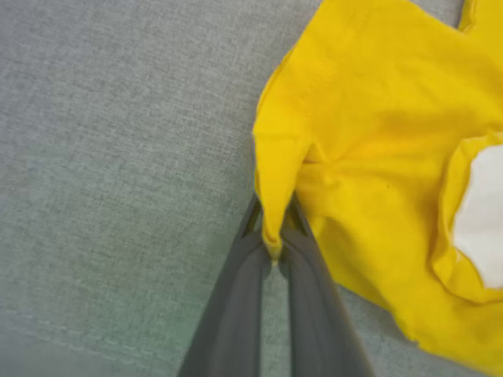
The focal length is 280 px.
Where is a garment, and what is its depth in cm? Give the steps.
Pixel: (396, 101)
Opposite edges: (443, 25), (443, 355)
Apparent span = 355 - 25 = 330 px
True span ≈ 13.6 cm
Depth = focal length × true span / apparent span = 280 × 13.6 / 330 = 11.5 cm
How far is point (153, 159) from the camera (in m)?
0.105
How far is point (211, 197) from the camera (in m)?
0.105
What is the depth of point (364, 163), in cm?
10.9
